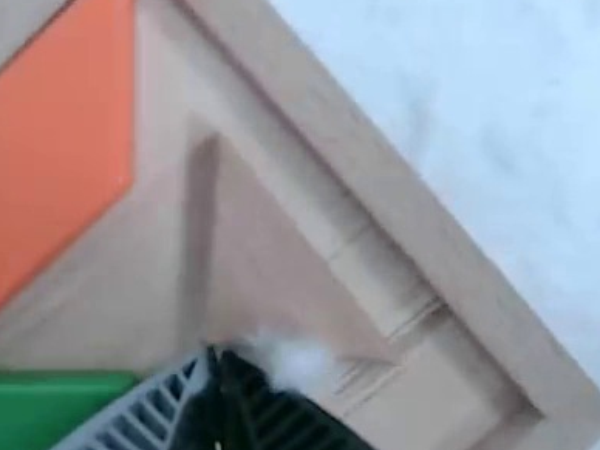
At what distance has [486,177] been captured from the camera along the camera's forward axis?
12.7 centimetres

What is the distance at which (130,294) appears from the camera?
12.2 cm

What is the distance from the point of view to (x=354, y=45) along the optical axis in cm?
12.2

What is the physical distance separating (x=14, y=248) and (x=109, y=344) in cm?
2.4

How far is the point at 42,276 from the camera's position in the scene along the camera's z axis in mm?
119

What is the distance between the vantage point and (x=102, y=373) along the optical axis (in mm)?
122

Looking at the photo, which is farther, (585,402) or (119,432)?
(585,402)

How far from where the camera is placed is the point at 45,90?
11.2 cm

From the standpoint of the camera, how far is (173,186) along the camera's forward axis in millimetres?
120

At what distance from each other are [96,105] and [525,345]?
0.285 feet

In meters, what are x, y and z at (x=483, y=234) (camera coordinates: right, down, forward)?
(0.033, 0.002, 0.129)

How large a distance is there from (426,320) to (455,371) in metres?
0.011

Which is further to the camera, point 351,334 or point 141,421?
point 351,334

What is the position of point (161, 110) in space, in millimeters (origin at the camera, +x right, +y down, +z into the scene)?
(-24, -19, 118)

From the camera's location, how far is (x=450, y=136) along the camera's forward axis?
126 millimetres

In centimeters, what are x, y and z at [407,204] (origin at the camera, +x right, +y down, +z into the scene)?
(1.9, -0.3, 12.4)

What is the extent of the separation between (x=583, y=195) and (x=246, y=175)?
61 mm

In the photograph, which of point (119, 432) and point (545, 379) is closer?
point (119, 432)

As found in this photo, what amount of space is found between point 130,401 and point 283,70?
60 mm

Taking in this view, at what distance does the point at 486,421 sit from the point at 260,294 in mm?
49

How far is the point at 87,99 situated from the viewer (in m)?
0.113
